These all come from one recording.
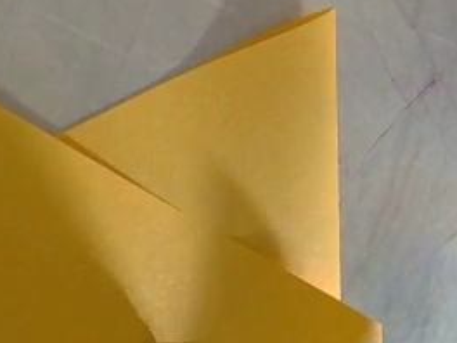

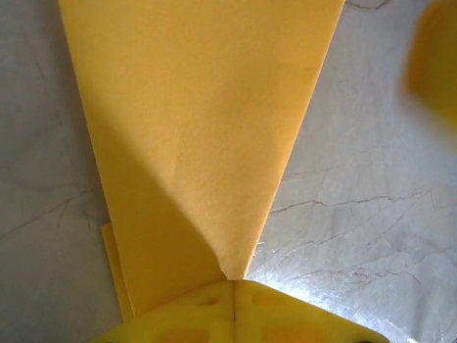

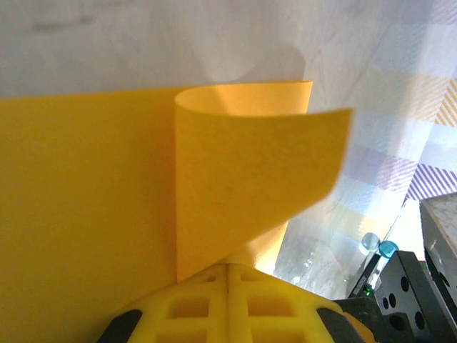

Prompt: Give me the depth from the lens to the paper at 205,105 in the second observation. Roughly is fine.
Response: About 7 centimetres.

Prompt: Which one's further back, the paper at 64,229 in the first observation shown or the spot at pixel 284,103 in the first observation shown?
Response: Farther: the spot at pixel 284,103 in the first observation shown

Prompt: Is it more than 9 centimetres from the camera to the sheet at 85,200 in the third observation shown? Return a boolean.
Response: false

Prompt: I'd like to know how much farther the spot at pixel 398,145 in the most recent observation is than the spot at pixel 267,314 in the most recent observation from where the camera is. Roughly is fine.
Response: 21 centimetres, approximately.

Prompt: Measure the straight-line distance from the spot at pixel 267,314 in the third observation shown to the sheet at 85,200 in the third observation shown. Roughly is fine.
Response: roughly 5 centimetres

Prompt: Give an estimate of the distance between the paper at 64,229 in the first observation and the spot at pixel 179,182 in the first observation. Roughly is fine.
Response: Roughly 2 centimetres.

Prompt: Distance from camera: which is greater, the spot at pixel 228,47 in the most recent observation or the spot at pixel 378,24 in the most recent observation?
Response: The spot at pixel 378,24 in the most recent observation is the more distant one.

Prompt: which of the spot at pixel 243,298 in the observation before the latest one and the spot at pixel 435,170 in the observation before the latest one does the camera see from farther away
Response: The spot at pixel 435,170 in the observation before the latest one, by depth.

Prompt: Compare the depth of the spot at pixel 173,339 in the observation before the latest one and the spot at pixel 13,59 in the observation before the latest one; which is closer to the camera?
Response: The spot at pixel 13,59 in the observation before the latest one is in front.

